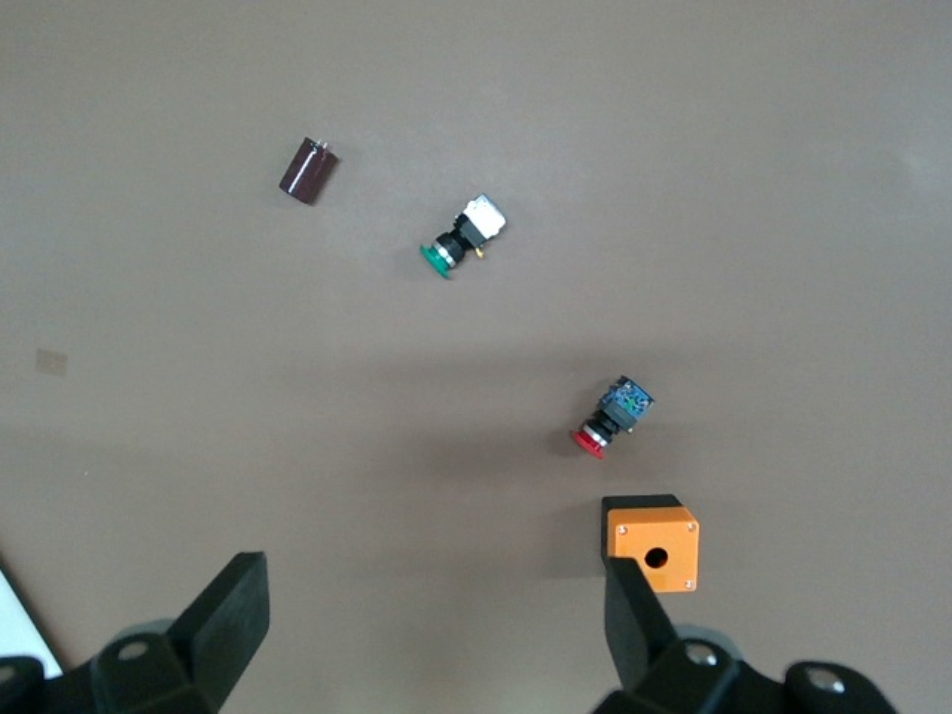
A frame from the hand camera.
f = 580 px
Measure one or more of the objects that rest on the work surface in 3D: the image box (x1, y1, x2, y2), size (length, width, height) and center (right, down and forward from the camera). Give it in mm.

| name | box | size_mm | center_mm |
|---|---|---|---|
| dark brown capacitor | [280, 137, 339, 204] | [53, 30, 26] | [-149, -168, 519] |

